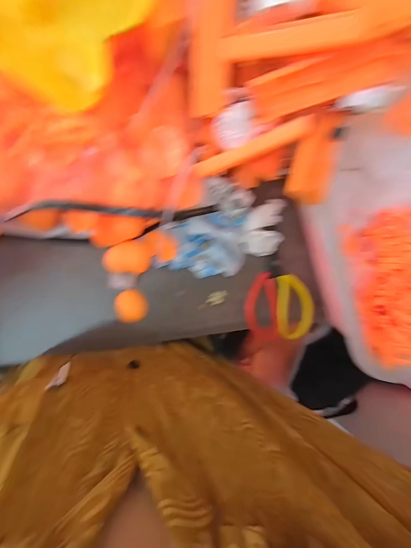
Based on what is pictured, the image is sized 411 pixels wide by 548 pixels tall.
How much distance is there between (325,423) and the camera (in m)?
0.222

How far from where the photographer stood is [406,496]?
0.164m

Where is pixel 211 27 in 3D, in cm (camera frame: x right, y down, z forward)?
(0.3, -20.7, 21.1)

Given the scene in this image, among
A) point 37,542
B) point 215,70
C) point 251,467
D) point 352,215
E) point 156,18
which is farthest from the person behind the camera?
point 352,215

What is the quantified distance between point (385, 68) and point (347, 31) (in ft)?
0.145

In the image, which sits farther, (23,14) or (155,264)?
(155,264)

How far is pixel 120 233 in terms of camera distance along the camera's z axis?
280mm

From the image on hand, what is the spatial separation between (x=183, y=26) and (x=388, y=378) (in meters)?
0.398

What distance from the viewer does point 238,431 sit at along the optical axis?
183 millimetres

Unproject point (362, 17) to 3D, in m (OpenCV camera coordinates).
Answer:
(0.106, -0.175, 0.180)

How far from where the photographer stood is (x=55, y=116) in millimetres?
215

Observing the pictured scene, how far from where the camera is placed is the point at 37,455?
0.135m

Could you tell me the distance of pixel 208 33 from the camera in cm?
21.3

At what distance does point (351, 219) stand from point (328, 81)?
0.141 m

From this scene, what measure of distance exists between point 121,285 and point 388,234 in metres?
0.328

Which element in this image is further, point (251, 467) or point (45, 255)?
point (45, 255)

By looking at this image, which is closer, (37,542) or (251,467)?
(37,542)

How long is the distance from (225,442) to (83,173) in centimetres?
27.1

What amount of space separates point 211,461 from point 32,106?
0.328 metres

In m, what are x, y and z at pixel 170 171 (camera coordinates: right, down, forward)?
(-0.039, -0.105, 0.248)

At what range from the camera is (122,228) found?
277 millimetres

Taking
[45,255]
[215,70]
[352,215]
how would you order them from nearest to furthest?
[215,70] → [352,215] → [45,255]

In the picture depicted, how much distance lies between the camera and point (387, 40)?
0.185m
